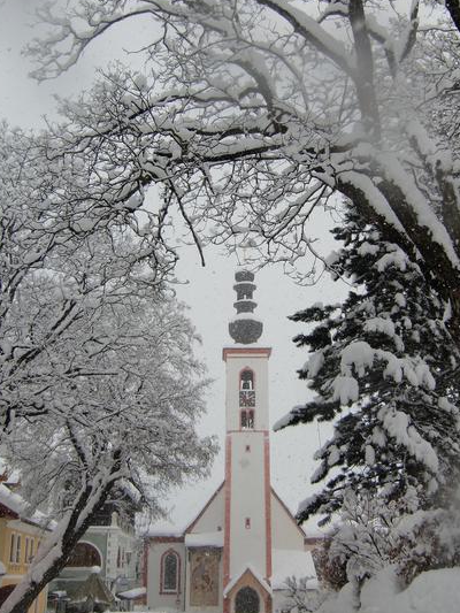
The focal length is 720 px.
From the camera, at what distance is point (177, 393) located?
21.0 meters

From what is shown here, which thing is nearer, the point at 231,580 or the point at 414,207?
the point at 414,207

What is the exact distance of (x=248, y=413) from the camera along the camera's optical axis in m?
52.0

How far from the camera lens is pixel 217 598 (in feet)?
161

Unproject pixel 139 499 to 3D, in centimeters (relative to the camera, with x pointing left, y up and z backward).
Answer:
(286, -614, -2329)

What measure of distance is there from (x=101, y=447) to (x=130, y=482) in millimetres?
2337

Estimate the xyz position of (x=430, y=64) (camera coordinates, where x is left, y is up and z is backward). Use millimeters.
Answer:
(-2887, 3476, -10124)

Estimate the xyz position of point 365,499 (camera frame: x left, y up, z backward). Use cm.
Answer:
(-202, -288, -1076)

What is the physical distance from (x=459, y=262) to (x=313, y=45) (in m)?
3.28

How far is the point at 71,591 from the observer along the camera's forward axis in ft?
155

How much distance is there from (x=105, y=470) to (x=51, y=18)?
1390 cm

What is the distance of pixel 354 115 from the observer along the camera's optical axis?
9643 millimetres

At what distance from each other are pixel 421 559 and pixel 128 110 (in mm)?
6262

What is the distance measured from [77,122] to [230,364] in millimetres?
44421

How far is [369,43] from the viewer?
825cm

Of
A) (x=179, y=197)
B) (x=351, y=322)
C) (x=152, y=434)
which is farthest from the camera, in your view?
(x=152, y=434)

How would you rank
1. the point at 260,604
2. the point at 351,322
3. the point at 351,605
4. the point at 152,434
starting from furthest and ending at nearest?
the point at 260,604 → the point at 152,434 → the point at 351,322 → the point at 351,605

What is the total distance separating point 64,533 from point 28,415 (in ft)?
23.8

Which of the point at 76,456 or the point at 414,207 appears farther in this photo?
the point at 76,456

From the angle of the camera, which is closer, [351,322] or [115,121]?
[115,121]

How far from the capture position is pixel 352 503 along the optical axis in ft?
33.8

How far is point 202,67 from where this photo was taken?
29.2 feet

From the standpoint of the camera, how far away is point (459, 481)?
9.92m
